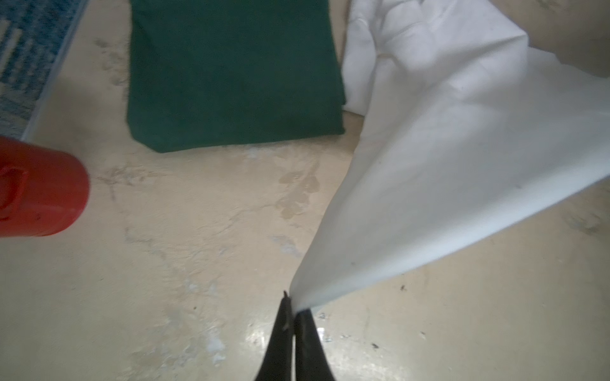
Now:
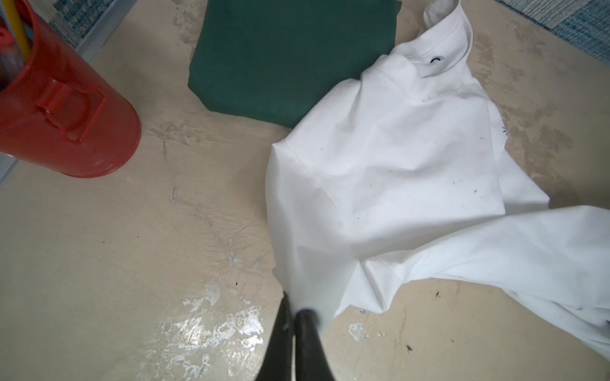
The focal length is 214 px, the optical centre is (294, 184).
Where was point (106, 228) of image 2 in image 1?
[74, 276]
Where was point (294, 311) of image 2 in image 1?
on the gripper
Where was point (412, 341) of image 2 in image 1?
[378, 339]
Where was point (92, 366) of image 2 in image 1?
out of view
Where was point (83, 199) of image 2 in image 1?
[51, 254]
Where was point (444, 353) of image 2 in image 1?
[414, 347]
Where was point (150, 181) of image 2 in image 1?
[104, 226]
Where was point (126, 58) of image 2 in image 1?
[66, 114]
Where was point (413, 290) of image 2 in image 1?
[375, 287]
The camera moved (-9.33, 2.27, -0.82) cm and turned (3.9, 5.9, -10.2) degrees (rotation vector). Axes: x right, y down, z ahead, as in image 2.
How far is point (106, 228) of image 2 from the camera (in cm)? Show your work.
Same point in image 1: (74, 276)
Lens distortion: small
With the camera's turn undone = (74, 276) rotated by (-3.9, -5.9, 10.2) degrees = (-2, 257)
Shift in x = -2 - 106 = -108 px
Pixels from centre = -2 - 294 = -296 px
Depth = (focal length * move right - pixels from centre * move ahead) / shift = (214 * (-9.33) - (-296) * (-0.82)) / (-108) = (-1996.62 - 242.72) / (-108) = -2239.34 / (-108) = 20.7 cm
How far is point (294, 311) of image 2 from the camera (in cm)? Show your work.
Same point in image 1: it moves with the camera, so can't triangulate
Depth by eye ≈ 8.1 cm
